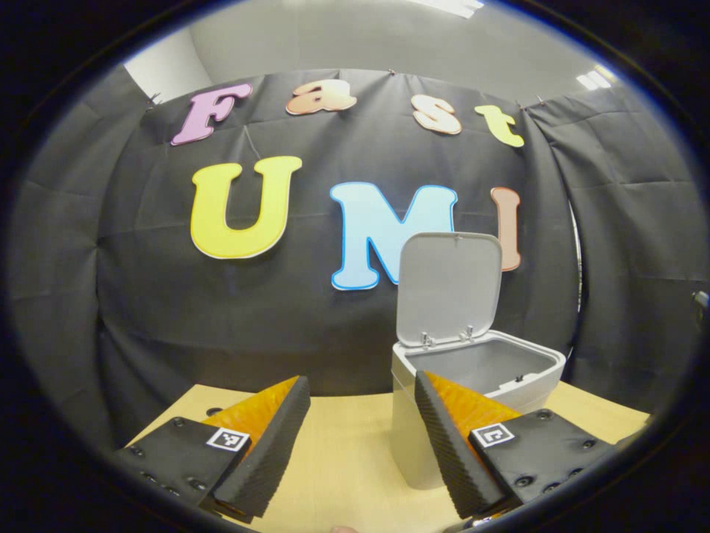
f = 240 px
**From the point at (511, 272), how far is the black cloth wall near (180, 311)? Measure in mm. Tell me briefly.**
Just about 1141 mm.

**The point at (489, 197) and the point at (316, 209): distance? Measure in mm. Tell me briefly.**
Around 602 mm, point to point.

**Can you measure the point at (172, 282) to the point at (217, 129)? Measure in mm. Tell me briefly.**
Just about 617 mm.

